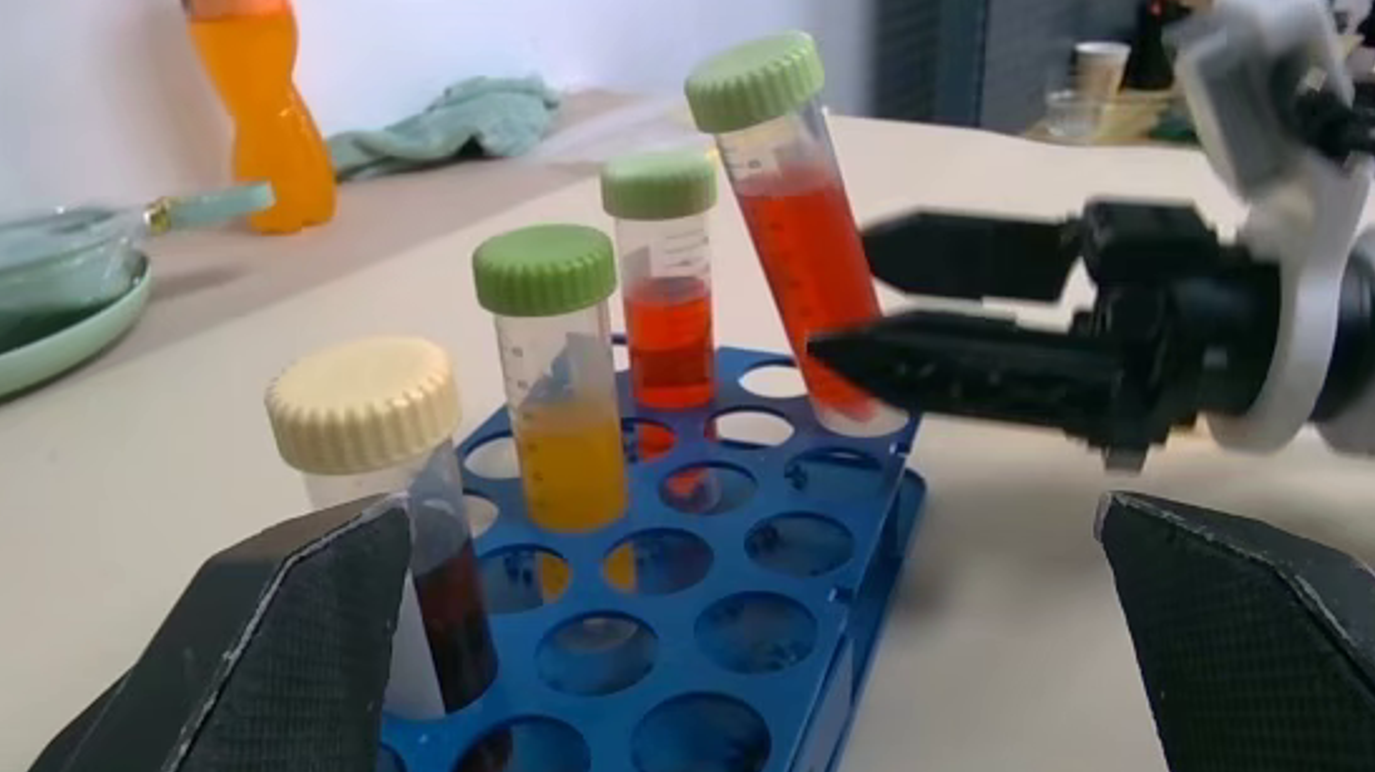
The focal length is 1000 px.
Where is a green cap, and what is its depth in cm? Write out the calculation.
Location: (544, 267)
Opposite edges: (473, 270), (614, 270)
Size in the image = 614 - 473 = 141 px
Physical size ≈ 3.3 cm
Distance = focal length * physical size / size in the image = 1000 * 3.3 / 141 = 23.4 cm
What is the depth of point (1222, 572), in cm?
8.0
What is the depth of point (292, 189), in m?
0.653
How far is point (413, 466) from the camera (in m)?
0.183
